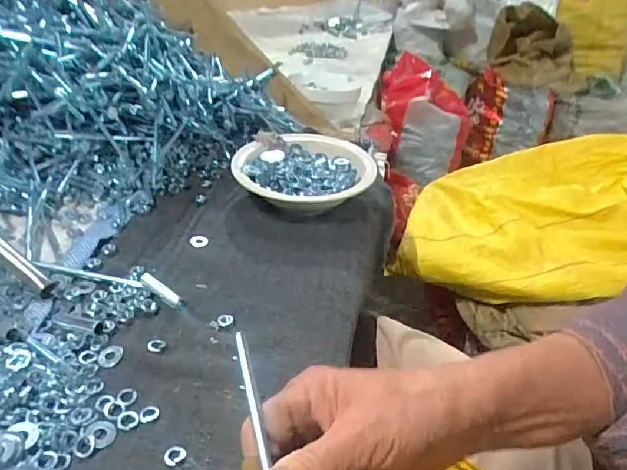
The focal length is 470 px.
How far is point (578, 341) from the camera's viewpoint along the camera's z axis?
0.287 m

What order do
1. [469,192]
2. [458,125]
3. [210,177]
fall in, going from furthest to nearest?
[458,125] > [469,192] > [210,177]

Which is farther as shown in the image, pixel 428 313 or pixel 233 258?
pixel 428 313

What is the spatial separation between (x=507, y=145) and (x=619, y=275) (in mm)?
1060

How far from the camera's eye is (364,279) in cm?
48.7

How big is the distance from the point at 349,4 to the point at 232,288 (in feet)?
5.668

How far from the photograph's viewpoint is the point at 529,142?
1.633 meters

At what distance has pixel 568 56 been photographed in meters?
1.637

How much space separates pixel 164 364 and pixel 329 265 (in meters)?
0.191

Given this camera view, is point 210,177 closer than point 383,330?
No

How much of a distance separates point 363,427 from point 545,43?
6.016ft

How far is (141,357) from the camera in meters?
0.364

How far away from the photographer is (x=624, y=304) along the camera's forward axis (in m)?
0.317

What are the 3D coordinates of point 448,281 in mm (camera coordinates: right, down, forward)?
(202, 69, 697)

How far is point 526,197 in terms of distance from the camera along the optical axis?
794mm

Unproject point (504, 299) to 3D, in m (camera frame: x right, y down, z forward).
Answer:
(0.281, 0.095, 0.685)

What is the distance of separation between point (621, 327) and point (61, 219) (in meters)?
0.533

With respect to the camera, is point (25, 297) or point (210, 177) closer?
point (25, 297)

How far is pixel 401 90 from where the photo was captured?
3.863 feet

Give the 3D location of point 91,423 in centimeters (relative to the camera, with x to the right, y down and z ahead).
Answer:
(-14.9, 12.6, 31.2)

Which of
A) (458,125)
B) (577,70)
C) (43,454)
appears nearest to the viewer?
(43,454)

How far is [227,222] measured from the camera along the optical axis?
0.533 meters
